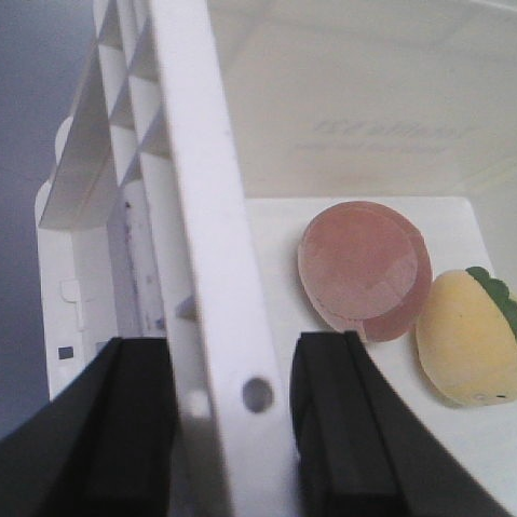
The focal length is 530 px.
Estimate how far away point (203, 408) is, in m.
0.092
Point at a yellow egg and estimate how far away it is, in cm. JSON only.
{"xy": [470, 356], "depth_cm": 31.6}
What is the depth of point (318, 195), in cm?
39.4
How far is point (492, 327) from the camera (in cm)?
31.6
